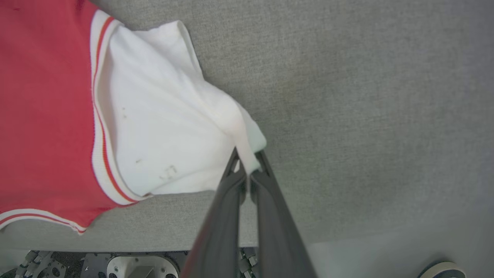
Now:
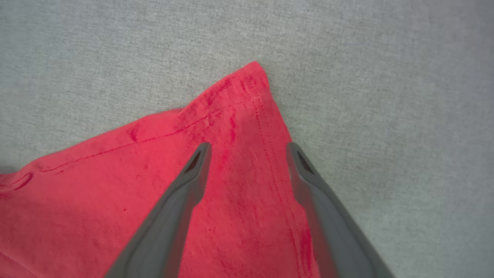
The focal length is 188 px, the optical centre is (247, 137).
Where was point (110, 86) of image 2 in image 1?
out of view
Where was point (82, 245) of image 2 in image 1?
out of view
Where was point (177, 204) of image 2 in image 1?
on the gripper
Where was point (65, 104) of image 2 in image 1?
out of view
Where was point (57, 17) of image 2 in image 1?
out of view
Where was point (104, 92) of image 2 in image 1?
out of view
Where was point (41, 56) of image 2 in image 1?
out of view
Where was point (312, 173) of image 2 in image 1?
on the gripper
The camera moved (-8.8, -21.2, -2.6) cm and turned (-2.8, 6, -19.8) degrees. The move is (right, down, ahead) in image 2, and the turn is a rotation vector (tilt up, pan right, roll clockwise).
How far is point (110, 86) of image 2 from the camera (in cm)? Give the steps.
Same point in image 1: out of view, so can't triangulate
Depth by eye ≈ 14.0 cm
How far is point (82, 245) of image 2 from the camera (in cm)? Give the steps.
Same point in image 1: out of view, so can't triangulate
Depth by eye ≈ 14.7 cm
